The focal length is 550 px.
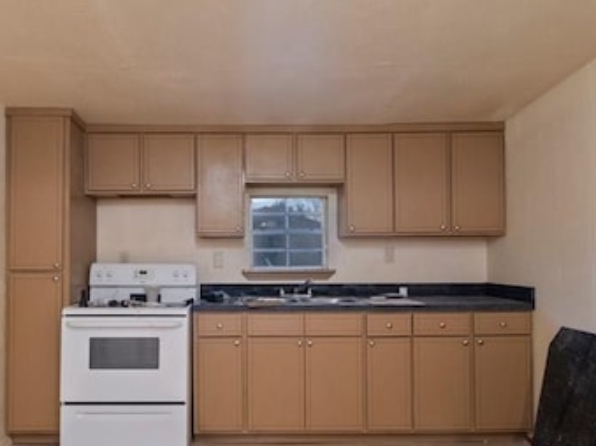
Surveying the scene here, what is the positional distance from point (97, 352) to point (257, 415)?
1.10m

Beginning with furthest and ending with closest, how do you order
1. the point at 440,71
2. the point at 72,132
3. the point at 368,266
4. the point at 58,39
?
the point at 368,266
the point at 72,132
the point at 440,71
the point at 58,39

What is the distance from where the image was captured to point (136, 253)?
13.3ft

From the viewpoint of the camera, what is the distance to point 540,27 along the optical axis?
2.49 m

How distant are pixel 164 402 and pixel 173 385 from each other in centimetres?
12

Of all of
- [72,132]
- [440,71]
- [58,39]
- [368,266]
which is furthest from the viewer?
[368,266]

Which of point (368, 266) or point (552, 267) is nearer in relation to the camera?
point (552, 267)

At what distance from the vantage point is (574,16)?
2393mm

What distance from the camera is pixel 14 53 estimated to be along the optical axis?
8.27 feet

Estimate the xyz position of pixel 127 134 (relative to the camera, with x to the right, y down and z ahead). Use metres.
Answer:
(-1.22, -0.63, 3.80)

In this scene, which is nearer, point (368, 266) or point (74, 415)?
point (74, 415)

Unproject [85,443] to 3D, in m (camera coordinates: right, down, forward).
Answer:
(-1.27, 1.32, 3.14)

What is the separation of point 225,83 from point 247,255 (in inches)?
59.9

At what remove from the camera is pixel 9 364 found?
329cm

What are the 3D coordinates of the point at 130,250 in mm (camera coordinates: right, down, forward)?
(-1277, 208, 4057)

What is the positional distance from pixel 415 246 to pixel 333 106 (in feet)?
4.51

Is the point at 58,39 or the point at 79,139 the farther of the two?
the point at 79,139

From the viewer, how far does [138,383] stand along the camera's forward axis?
3.21m

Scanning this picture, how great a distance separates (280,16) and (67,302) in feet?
7.38

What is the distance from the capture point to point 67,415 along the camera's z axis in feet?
10.3

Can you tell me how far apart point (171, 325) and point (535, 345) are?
2311 mm

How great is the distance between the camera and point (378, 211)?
4.02 meters

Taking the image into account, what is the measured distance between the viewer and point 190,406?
11.5ft
